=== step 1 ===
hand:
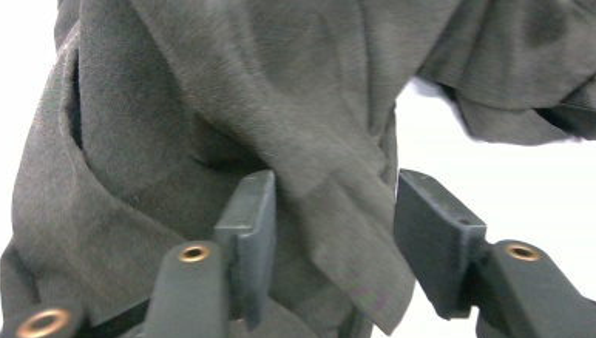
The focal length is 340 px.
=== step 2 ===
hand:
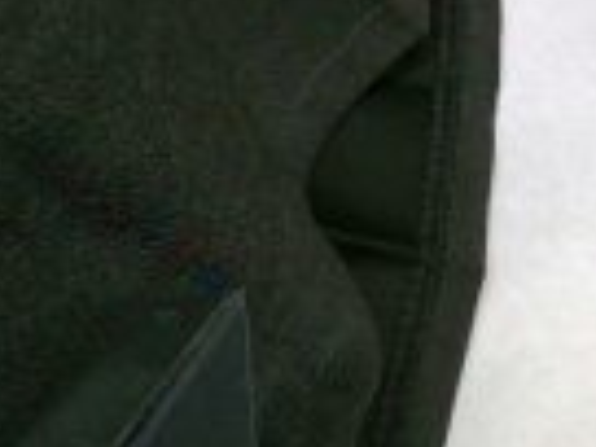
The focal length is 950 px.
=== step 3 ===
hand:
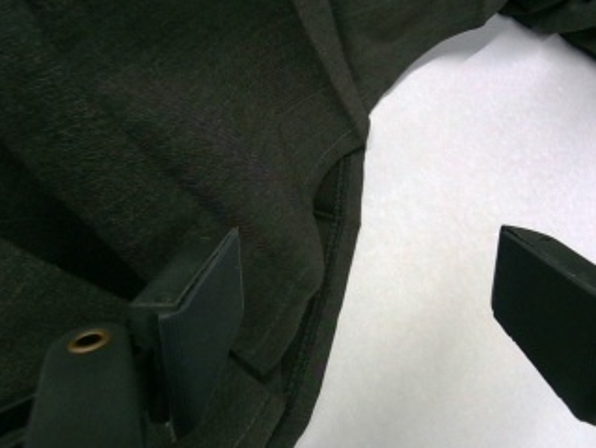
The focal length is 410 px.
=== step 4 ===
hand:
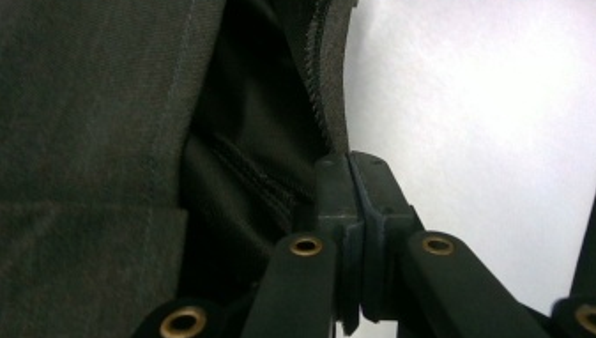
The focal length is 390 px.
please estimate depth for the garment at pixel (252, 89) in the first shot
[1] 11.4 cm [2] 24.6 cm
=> [1] 11.4 cm
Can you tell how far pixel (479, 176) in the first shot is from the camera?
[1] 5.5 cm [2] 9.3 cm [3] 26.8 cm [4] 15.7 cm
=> [3] 26.8 cm
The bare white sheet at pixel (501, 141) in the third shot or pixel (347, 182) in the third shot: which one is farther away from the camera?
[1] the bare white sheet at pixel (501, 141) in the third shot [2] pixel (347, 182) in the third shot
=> [1] the bare white sheet at pixel (501, 141) in the third shot
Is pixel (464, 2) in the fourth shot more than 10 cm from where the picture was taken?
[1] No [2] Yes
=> [2] Yes
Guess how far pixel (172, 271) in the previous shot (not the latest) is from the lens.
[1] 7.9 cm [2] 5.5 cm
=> [1] 7.9 cm
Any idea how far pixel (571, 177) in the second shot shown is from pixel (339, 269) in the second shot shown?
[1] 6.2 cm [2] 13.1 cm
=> [1] 6.2 cm
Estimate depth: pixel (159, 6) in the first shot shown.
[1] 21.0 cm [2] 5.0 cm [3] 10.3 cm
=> [3] 10.3 cm
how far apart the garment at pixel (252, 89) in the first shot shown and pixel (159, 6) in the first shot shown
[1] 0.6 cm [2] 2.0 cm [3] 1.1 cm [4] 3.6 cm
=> [4] 3.6 cm
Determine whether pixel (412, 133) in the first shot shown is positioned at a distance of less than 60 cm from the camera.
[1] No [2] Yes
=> [2] Yes
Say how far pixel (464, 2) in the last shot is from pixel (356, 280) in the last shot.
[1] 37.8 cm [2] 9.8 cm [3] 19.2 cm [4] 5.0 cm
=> [3] 19.2 cm
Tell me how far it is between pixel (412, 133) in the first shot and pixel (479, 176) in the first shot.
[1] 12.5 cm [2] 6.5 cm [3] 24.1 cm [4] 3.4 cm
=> [2] 6.5 cm
